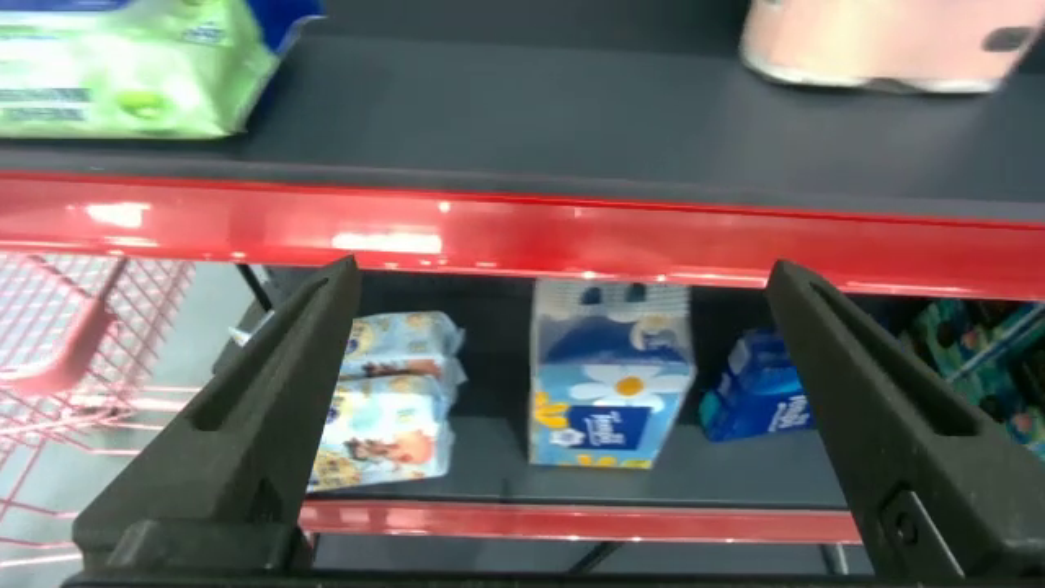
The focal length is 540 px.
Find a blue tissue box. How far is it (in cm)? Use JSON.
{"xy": [611, 342], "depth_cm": 47.1}
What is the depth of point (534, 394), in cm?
49.0
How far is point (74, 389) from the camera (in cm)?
47.5
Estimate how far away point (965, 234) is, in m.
0.255
